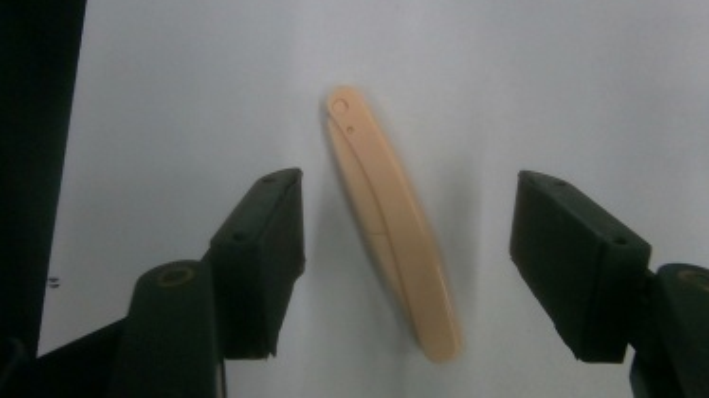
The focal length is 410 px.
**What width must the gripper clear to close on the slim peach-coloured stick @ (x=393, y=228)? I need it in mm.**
18

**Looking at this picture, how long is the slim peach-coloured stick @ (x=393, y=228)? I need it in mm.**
82

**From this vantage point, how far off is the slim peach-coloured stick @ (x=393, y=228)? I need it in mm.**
113

